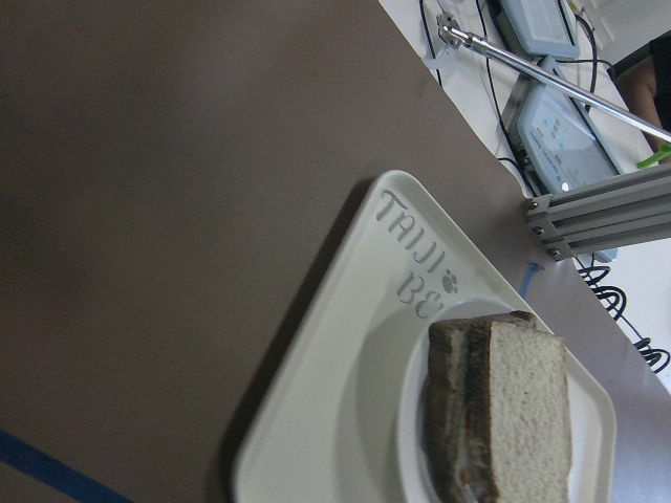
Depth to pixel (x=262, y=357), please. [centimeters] 27.9
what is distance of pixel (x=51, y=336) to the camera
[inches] 8.5
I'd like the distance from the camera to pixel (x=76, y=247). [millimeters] 229
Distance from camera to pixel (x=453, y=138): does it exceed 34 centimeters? yes
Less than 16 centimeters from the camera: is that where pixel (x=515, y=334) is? no
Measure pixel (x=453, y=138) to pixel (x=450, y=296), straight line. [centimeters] 14.6
